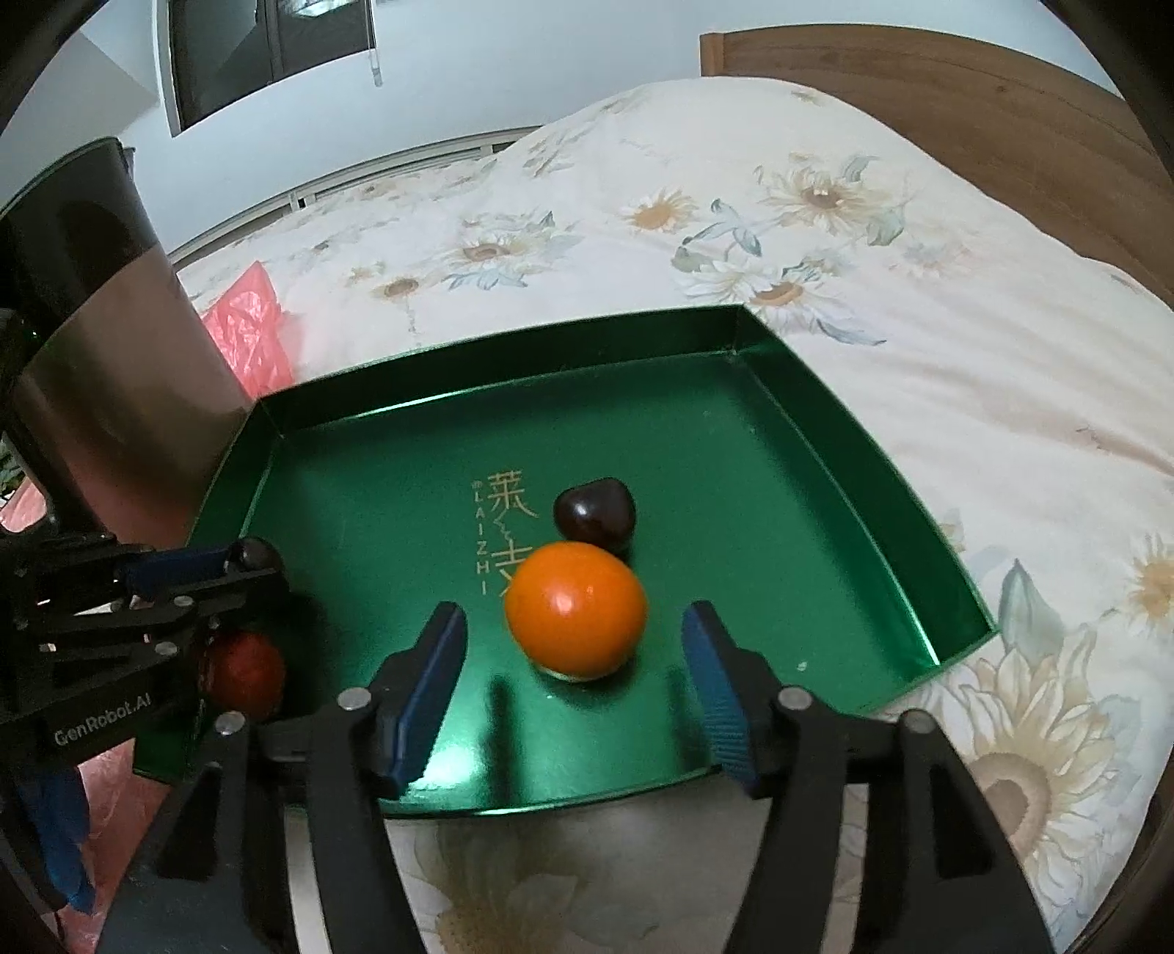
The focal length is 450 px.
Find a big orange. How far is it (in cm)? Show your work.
Pixel: (577, 607)
Edges: (512, 579), (638, 640)
Apparent size = √((638 - 512)² + (640 - 579)²) = 140 px
True size ≈ 3.7 cm
Distance from the camera = focal length · true size / apparent size = 450 · 3.7 / 140 = 11.9 cm
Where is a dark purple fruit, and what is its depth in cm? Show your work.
Pixel: (596, 511)
Edges: (557, 498), (635, 522)
Apparent size = √((635 - 557)² + (522 - 498)²) = 82 px
True size ≈ 2.9 cm
Distance from the camera = focal length · true size / apparent size = 450 · 2.9 / 82 = 15.9 cm
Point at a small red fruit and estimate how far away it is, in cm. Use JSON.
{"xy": [242, 664], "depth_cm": 11.1}
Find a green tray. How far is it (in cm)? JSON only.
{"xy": [385, 478], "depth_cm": 20.6}
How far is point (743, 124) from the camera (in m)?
0.435
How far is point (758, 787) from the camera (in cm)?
6.0
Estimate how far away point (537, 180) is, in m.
0.590
